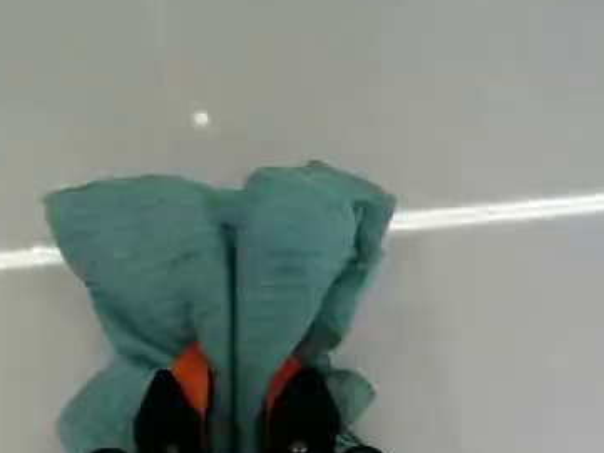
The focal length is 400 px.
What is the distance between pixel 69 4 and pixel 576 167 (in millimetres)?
355

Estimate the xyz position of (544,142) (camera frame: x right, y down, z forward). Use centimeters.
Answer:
(14.6, -4.9, 28.3)

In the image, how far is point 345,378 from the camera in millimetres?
175

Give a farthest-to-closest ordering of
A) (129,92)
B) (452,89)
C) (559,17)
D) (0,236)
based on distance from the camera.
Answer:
(559,17) → (452,89) → (129,92) → (0,236)

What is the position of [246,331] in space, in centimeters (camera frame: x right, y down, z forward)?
(-2.1, 4.0, 14.7)

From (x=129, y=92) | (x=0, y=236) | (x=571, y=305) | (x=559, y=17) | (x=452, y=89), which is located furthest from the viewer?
(x=559, y=17)

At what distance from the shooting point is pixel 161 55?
0.918ft

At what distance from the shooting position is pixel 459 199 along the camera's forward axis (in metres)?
0.259

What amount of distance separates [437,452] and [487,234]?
124mm

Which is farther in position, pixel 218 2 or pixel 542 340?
pixel 218 2

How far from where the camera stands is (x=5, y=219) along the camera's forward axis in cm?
21.6

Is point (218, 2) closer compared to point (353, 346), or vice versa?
point (353, 346)

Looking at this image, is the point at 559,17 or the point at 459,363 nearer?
the point at 459,363

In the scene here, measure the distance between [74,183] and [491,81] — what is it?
274mm

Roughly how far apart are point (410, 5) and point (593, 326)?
0.784 ft

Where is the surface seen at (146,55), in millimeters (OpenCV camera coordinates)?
(-106, -115, 278)

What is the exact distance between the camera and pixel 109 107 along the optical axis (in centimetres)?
25.8

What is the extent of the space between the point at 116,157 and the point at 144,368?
0.140m

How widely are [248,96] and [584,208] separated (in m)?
0.213

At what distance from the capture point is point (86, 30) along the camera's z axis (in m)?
0.282

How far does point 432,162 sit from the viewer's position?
10.53 inches

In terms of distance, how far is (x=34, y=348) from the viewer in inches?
7.35

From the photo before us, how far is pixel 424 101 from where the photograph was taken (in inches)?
11.30
